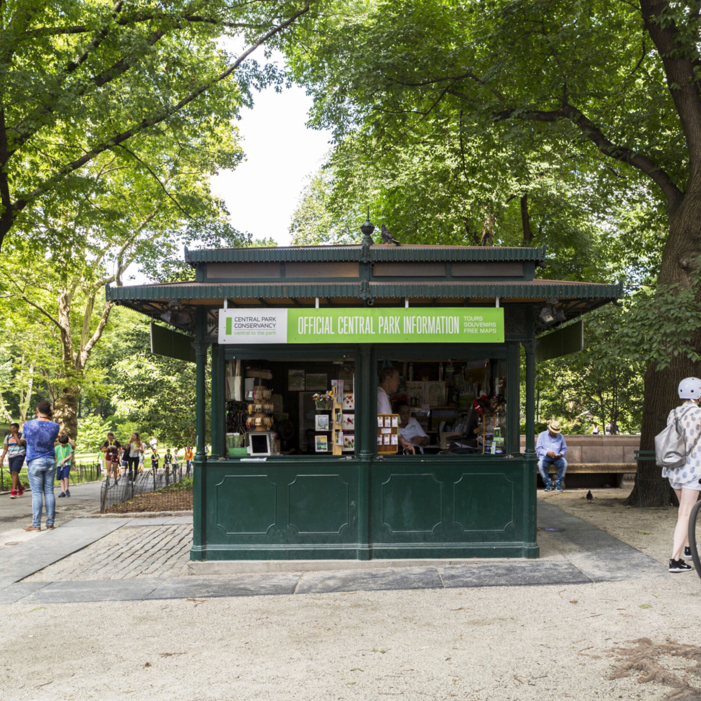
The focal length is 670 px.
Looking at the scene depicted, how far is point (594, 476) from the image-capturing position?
1619 cm

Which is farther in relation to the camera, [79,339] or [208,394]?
[79,339]

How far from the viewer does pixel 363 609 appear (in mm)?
6402

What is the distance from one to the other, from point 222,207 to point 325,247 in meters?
17.3

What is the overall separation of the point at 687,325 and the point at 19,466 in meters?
15.4

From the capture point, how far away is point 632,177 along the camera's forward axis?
16.6 m

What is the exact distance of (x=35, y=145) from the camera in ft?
56.5

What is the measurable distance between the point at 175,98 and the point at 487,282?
523 inches

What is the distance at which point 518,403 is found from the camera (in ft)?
28.1

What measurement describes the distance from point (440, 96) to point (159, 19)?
7.45 meters

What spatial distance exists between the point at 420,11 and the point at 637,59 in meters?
5.24

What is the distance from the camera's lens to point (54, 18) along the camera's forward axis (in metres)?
15.5

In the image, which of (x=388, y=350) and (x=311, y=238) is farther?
(x=311, y=238)

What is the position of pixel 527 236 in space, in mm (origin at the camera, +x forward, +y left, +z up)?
(20344, -5381, 3477)

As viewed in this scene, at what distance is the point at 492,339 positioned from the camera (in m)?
7.86

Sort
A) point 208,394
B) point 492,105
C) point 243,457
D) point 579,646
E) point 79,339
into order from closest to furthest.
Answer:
point 579,646 < point 243,457 < point 492,105 < point 208,394 < point 79,339

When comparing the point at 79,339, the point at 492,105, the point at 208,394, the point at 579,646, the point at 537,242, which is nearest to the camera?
the point at 579,646

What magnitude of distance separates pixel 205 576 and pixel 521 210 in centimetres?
1624

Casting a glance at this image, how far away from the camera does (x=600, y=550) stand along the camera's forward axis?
856 centimetres

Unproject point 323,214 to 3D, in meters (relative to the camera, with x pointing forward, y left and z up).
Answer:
(36.16, 1.46, 7.38)

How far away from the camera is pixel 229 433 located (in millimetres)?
8617

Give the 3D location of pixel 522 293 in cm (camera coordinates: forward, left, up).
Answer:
(779, -201, 66)
